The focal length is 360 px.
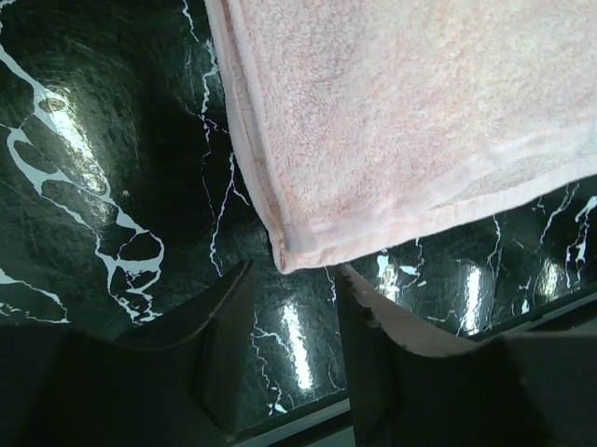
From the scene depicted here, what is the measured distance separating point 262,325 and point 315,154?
0.313ft

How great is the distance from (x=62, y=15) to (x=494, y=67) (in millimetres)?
174

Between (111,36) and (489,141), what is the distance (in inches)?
6.77

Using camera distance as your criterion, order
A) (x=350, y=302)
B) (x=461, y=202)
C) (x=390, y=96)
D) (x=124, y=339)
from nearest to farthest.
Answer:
(x=124, y=339)
(x=350, y=302)
(x=390, y=96)
(x=461, y=202)

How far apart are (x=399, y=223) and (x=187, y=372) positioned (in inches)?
5.67

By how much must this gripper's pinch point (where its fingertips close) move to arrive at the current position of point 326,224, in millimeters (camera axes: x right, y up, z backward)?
(14, 20, -26)

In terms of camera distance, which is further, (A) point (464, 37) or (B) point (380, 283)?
(B) point (380, 283)

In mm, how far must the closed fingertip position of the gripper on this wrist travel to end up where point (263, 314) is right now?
51

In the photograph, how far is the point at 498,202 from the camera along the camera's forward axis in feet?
0.683

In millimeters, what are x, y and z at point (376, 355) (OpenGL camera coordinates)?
(16, -27, -77)

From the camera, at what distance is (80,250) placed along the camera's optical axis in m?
0.145

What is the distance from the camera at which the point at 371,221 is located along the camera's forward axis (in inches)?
7.17

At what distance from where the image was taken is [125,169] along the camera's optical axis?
0.455 feet

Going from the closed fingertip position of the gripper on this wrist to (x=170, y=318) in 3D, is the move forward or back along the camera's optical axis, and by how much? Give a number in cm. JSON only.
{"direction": "back", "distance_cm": 6.4}

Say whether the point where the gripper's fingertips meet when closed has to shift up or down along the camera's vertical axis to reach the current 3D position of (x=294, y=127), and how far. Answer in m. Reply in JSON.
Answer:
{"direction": "up", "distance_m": 0.060}

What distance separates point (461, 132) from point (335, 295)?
0.345ft

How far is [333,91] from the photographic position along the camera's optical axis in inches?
5.76

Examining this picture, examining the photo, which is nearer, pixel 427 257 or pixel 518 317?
pixel 427 257

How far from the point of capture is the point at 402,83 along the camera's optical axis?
6.06 inches

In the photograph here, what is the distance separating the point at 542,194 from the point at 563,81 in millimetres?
67

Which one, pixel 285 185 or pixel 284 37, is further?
pixel 285 185

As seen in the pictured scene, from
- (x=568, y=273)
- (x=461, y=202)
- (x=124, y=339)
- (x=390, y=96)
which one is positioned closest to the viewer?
(x=124, y=339)

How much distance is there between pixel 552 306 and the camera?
28.3 centimetres

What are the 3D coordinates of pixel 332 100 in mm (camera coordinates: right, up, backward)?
(13, 52, -148)

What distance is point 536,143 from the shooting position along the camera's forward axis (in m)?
0.195

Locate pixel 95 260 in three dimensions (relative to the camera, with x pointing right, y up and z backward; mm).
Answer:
(-84, -14, -149)

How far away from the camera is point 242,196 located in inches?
6.29
